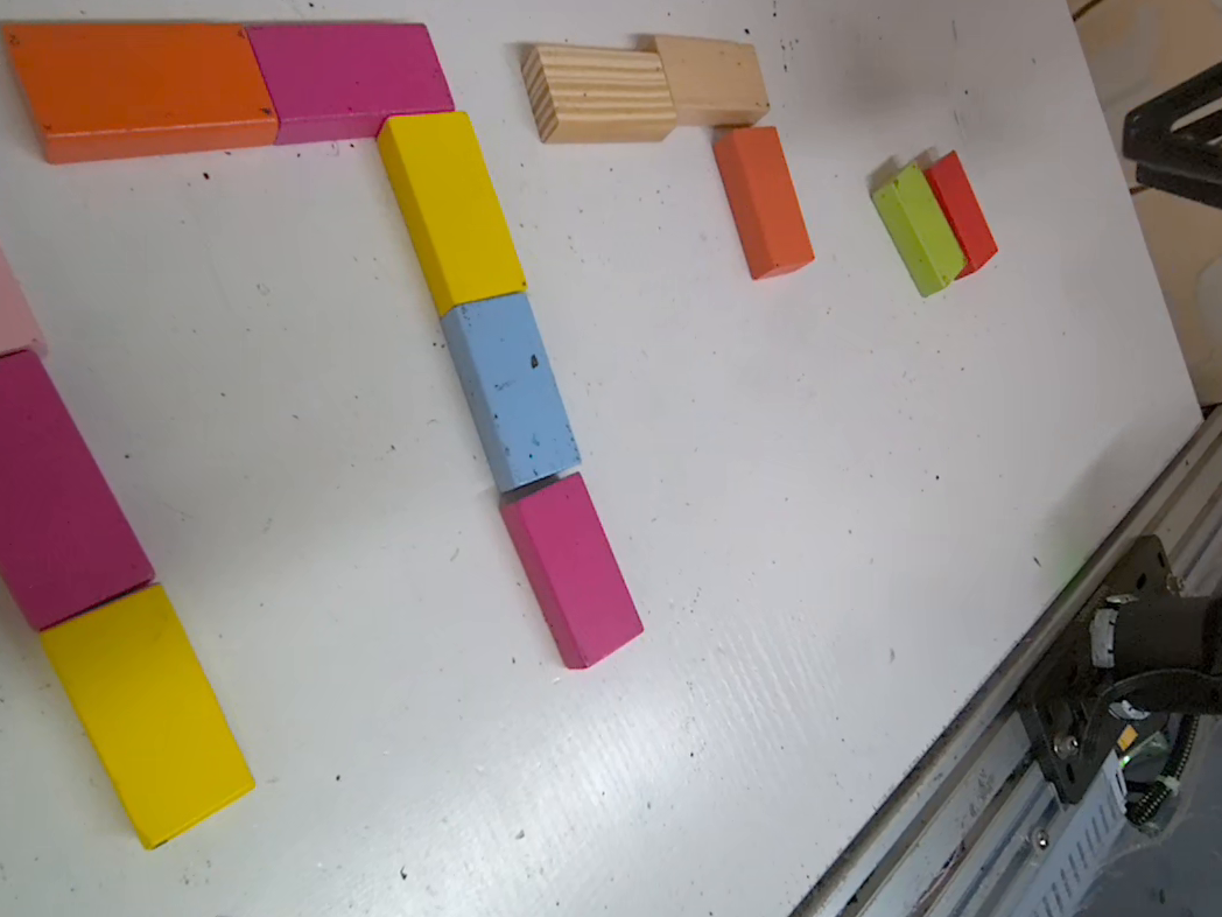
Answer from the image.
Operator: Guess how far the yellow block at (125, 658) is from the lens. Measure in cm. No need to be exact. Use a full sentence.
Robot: Relative to the camera, the yellow block at (125, 658) sits at a depth of 20 centimeters.
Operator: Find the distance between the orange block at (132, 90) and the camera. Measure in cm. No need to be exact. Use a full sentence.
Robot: Along the camera's viewing axis, the orange block at (132, 90) is 21 centimeters out.
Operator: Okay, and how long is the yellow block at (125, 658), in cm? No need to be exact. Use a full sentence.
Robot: Judging from the image, the yellow block at (125, 658) is about 6 centimeters long.
